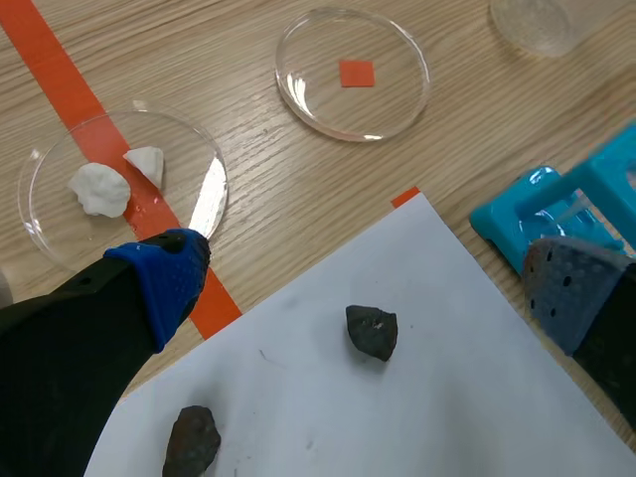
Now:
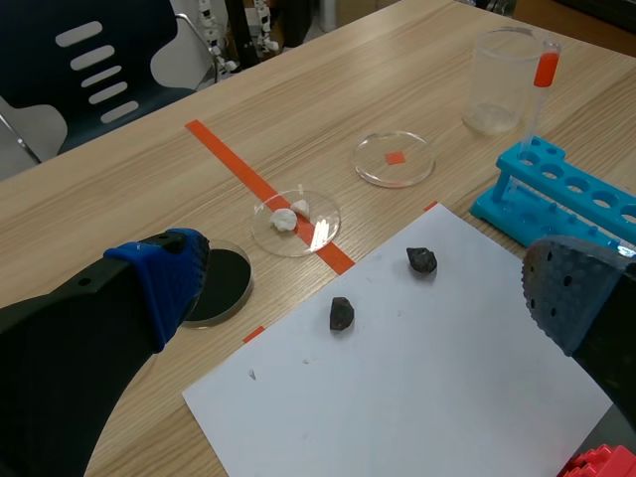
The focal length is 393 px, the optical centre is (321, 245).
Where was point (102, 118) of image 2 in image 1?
out of view
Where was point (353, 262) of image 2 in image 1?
[238, 311]
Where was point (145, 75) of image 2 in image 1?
out of view
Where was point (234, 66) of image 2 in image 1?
out of view
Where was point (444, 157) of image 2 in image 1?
[445, 89]
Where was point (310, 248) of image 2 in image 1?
hidden
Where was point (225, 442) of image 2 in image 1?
out of view
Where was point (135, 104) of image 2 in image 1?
out of view
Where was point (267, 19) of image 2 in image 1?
out of view
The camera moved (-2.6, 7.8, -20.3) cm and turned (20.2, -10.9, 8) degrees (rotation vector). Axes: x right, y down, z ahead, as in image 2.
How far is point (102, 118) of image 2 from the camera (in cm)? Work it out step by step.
In image 1: out of view, so can't triangulate
Depth by eye ≈ 105.6 cm
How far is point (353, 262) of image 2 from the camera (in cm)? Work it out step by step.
In image 1: (238, 311)
Lens distortion: small
Corrected for the turn = (238, 311) rotated by (-20.2, 10.9, -8) degrees = (330, 474)
Disparity in y = 474 − 262 = 212 px
Pixels from centre = 474 − 245 = 229 px
Depth = (focal length × move down − pixels from centre × move ahead) / disparity = (393 × 7.8 − 229 × (-20.3)) / 212 = (3065.4 − (-4648.7)) / 212 = 7714.1 / 212 = 36.4 cm
